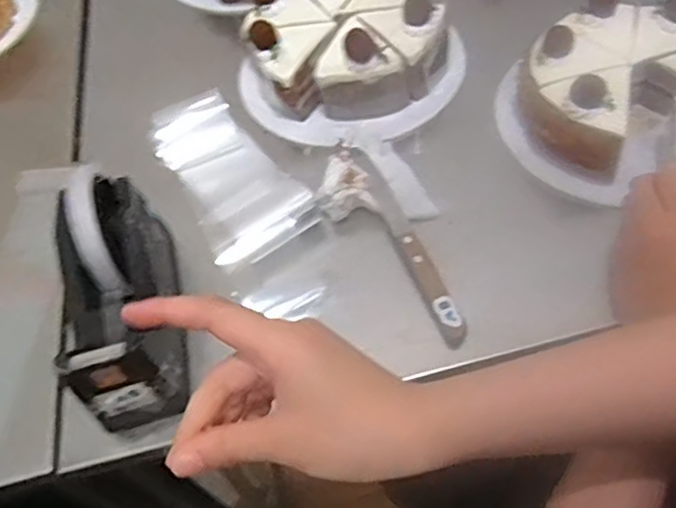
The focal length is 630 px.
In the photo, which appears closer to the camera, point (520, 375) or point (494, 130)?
point (520, 375)

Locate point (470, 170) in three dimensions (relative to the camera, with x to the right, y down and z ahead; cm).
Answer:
(10.7, -6.8, 50.5)

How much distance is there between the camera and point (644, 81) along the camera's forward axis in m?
0.50

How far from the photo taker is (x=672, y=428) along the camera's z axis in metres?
0.31

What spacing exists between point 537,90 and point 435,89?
0.11 m

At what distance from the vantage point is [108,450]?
0.43 metres

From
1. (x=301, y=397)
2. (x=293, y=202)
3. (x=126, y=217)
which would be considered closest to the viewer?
(x=301, y=397)

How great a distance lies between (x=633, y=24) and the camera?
1.675 feet

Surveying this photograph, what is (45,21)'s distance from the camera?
744mm

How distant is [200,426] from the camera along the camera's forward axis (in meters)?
0.31

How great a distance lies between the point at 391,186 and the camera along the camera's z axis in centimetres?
50.3

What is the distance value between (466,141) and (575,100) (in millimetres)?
99

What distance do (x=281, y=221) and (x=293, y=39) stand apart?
6.44 inches

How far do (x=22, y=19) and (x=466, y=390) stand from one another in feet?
2.17

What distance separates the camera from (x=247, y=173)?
531mm

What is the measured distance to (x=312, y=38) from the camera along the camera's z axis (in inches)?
21.71

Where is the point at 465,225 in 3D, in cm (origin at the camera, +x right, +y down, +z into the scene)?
(9.9, -2.2, 48.4)

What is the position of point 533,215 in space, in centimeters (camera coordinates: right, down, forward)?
(15.1, -2.9, 47.6)

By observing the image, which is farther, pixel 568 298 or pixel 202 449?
pixel 568 298

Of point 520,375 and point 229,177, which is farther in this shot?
point 229,177

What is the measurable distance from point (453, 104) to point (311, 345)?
0.34 metres

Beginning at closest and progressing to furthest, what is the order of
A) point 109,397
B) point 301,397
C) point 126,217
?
point 301,397 → point 109,397 → point 126,217

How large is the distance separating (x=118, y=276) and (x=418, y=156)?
0.803ft
